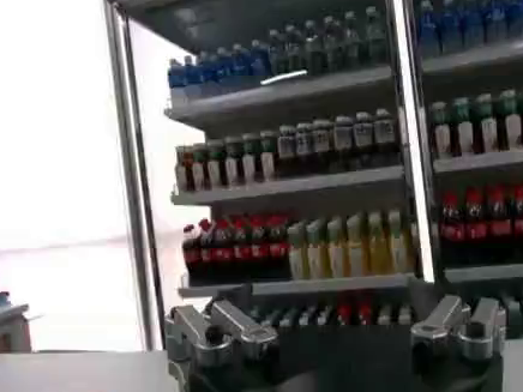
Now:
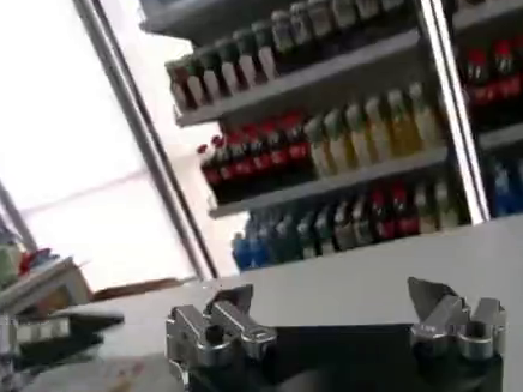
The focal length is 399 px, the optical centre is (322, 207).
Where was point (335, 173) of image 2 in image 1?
[308, 277]
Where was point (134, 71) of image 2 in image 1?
[145, 149]
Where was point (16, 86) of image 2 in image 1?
[34, 136]
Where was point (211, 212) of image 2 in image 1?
[181, 291]
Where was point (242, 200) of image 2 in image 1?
[215, 285]
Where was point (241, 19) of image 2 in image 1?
[253, 125]
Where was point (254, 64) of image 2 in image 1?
[256, 164]
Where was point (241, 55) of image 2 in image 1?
[246, 154]
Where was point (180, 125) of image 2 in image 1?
[174, 203]
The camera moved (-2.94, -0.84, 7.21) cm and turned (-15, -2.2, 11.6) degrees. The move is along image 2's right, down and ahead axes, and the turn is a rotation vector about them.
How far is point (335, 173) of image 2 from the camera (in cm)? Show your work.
Same point in image 1: (308, 277)
Lens distortion: small
With the camera's turn undone = (308, 277) rotated by (15, 2.2, -11.6) degrees = (327, 172)
Disparity in x = 327 - 335 = -8 px, too small to triangulate
Depth ~ 136.5 cm
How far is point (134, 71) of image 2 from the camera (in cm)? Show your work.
Same point in image 1: (145, 149)
Lens distortion: small
With the camera's turn undone = (145, 149) rotated by (15, 2.2, -11.6) degrees = (133, 77)
Disparity in y = 77 - 71 = 6 px, too small to triangulate
Depth ~ 208.7 cm
